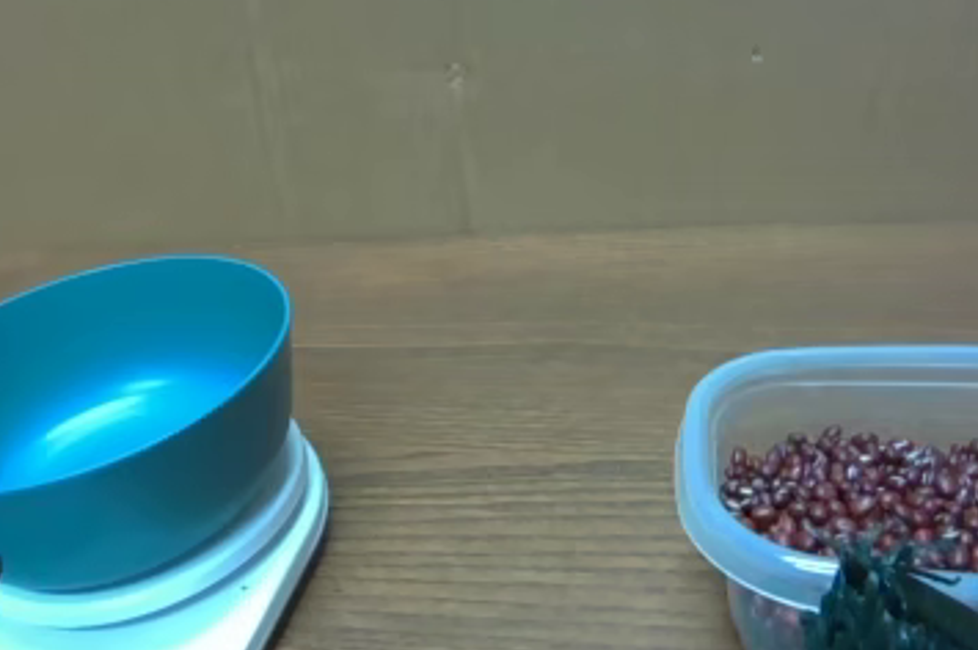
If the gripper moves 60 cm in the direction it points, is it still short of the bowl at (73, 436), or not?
No
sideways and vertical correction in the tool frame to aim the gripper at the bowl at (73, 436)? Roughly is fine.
Left by 15 cm and down by 17 cm
